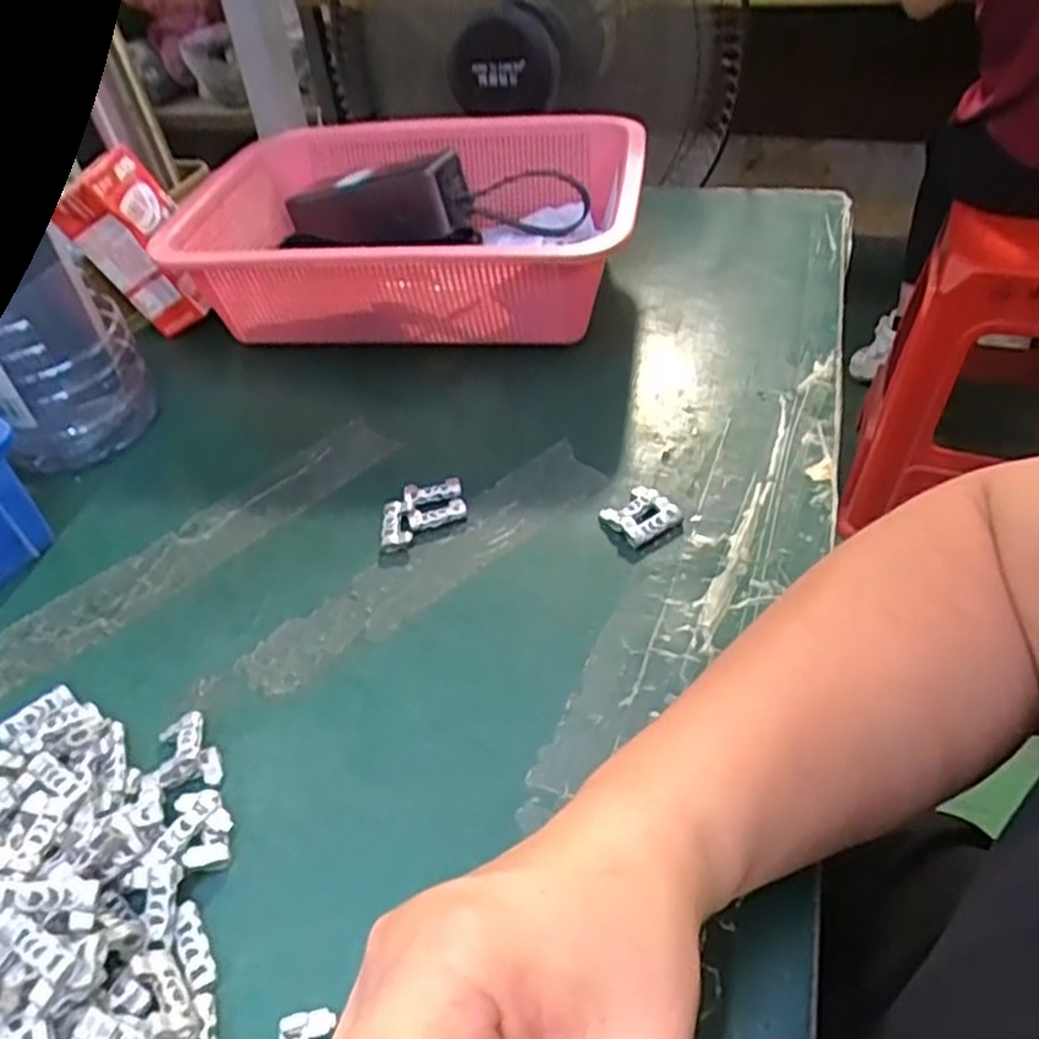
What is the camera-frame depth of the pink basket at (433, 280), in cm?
55.6
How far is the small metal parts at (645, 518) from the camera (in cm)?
40.1
